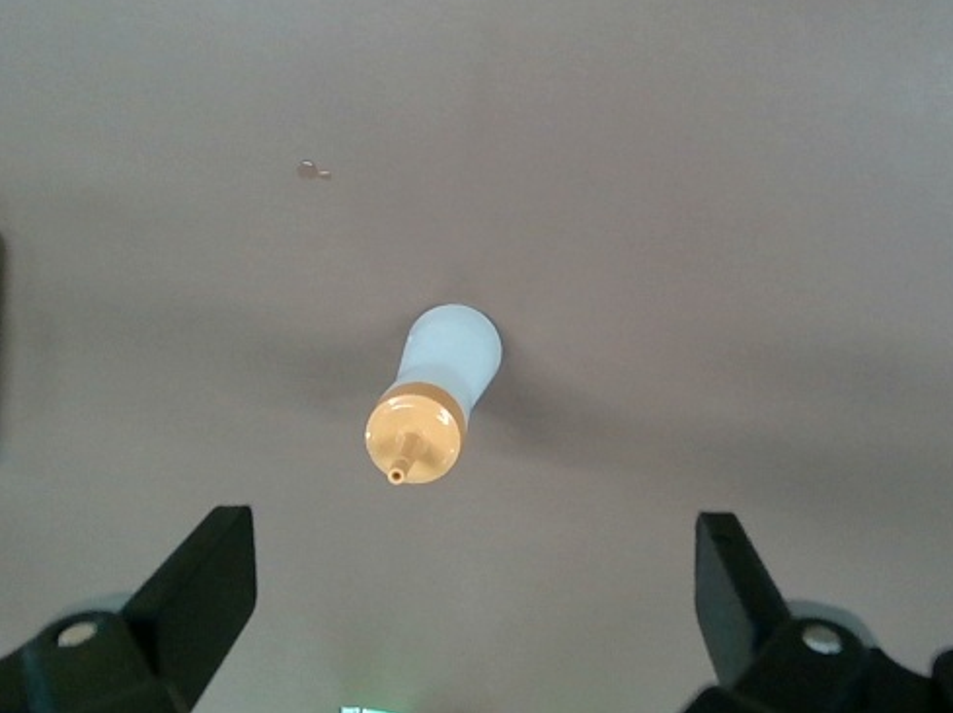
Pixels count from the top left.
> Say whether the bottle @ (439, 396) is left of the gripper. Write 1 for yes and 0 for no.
1
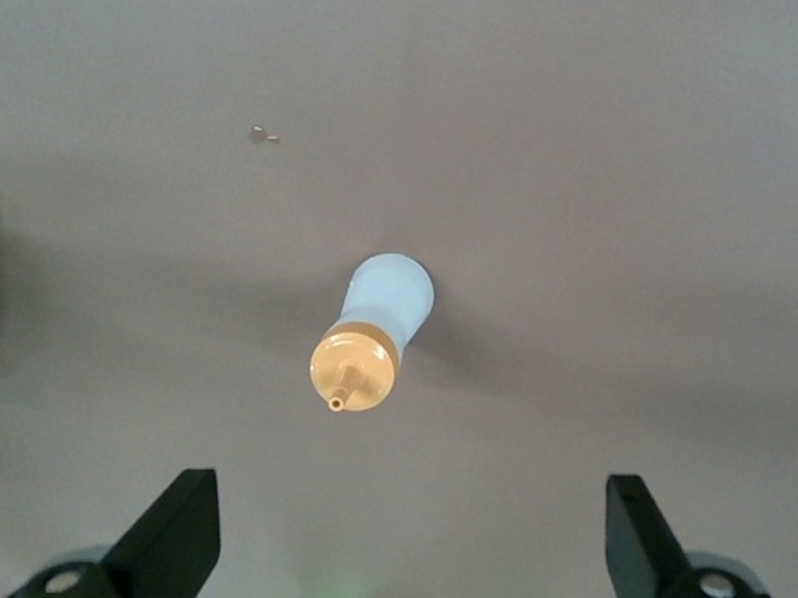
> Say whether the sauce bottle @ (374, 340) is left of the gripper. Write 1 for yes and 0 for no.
1
